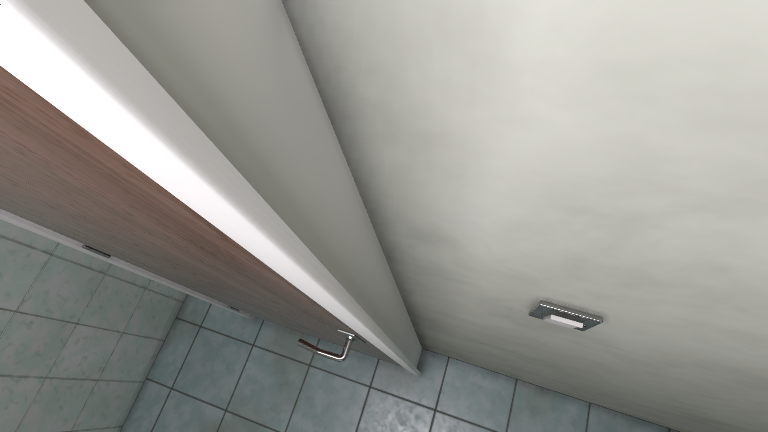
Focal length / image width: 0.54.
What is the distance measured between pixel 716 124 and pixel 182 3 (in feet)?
0.844

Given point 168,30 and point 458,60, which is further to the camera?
point 458,60

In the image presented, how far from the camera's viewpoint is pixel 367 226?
512 mm

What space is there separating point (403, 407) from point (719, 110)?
185.1cm

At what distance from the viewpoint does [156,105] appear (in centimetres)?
13.3

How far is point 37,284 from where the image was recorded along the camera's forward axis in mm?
1401

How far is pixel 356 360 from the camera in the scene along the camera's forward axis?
193.1 centimetres

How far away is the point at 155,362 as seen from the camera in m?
2.044

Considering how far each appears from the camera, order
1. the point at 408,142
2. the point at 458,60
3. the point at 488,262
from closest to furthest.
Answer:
the point at 458,60 → the point at 408,142 → the point at 488,262

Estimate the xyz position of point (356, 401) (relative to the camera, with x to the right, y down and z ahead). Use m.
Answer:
(-0.122, 0.822, 1.863)

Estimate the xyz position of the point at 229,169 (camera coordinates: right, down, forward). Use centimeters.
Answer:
(-6.5, -2.0, 17.7)

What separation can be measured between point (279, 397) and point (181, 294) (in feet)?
2.381

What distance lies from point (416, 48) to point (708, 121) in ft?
0.510

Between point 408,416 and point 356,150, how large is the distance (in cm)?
172.2

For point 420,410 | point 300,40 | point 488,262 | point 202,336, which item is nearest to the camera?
point 300,40

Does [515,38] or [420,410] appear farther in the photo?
[420,410]

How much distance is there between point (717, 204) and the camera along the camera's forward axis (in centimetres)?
27.4

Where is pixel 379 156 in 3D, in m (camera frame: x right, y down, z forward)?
(-0.004, -0.051, 0.362)

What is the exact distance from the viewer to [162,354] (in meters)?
2.055

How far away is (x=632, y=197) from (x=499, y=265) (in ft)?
0.789

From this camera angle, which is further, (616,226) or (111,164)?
(616,226)

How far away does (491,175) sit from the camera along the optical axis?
0.332 metres

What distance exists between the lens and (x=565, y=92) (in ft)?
0.747
